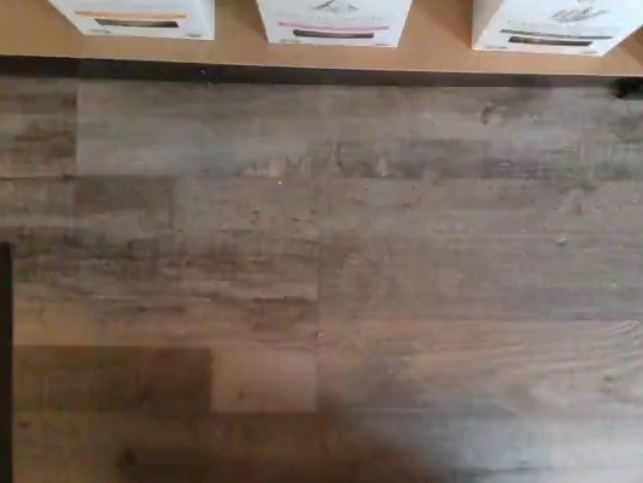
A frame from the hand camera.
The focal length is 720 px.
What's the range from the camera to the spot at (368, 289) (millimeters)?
739 millimeters
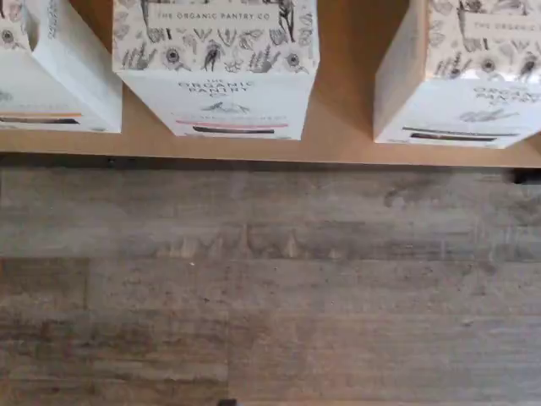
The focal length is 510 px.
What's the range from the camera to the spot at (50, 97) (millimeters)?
380 millimeters
